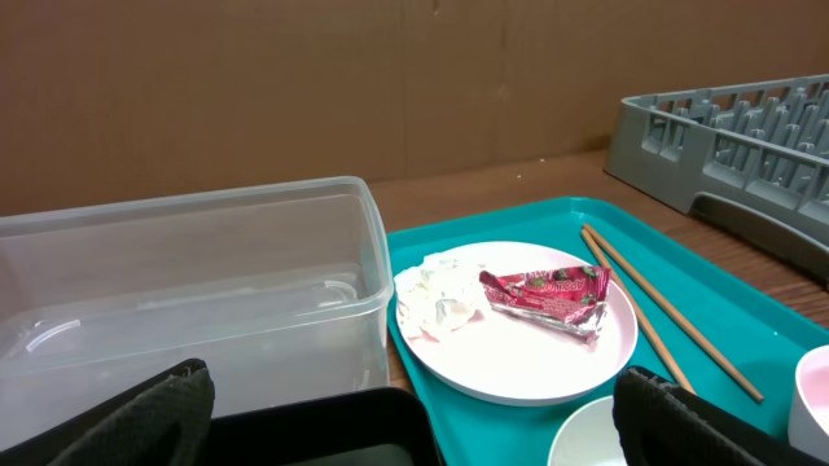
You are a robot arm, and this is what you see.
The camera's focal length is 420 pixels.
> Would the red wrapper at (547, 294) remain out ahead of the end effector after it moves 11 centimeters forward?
Yes
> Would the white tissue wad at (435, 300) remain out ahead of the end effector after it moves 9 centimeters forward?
Yes
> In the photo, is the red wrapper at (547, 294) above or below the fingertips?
Above
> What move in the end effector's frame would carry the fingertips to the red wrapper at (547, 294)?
Right by 10.4 centimeters, then down by 11.6 centimeters, then forward by 20.7 centimeters
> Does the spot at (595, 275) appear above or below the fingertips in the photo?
Above
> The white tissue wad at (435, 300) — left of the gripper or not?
No
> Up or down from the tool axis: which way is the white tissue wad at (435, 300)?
Down
